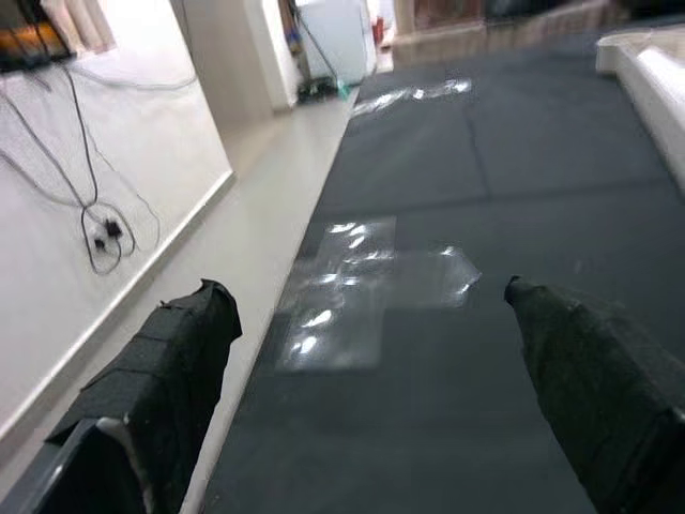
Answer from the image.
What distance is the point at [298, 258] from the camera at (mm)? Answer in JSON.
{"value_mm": 334}
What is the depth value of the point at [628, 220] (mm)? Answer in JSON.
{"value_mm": 292}
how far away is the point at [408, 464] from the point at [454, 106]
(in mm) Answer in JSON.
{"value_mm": 476}
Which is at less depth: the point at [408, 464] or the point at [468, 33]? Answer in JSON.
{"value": "point at [408, 464]"}
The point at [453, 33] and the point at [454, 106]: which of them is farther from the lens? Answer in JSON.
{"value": "point at [453, 33]"}
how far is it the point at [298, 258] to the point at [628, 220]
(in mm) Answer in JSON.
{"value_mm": 233}
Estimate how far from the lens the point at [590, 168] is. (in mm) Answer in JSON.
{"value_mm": 357}
